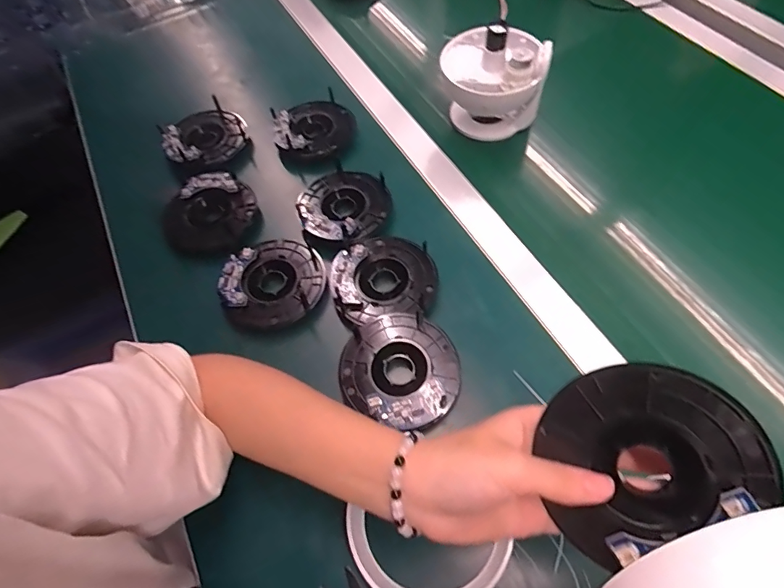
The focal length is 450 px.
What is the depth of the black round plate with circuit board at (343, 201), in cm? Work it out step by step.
Endpoints: (295, 205), (392, 205)
Physical span: about 10.3 cm
Apparent span = 392 - 295 = 97 px
Distance from the camera = focal length * physical span / apparent span = 450 * 10.3 / 97 = 47.8 cm
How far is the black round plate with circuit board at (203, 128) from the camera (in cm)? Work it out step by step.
Endpoints: (166, 158), (241, 117)
Physical span: about 10.4 cm
Apparent span = sqrt((241 - 166)^2 + (158 - 117)^2) = 85 px
Distance from the camera = focal length * physical span / apparent span = 450 * 10.4 / 85 = 55.1 cm
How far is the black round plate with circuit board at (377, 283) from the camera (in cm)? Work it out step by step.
Endpoints: (328, 282), (439, 282)
Physical span: about 10.7 cm
Apparent span = 439 - 328 = 111 px
Distance from the camera = focal length * physical span / apparent span = 450 * 10.7 / 111 = 43.4 cm
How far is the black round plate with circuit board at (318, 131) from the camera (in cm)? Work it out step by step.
Endpoints: (274, 144), (354, 116)
Physical span: about 10.4 cm
Apparent span = sqrt((354 - 274)^2 + (144 - 116)^2) = 85 px
Distance from the camera = focal length * physical span / apparent span = 450 * 10.4 / 85 = 55.1 cm
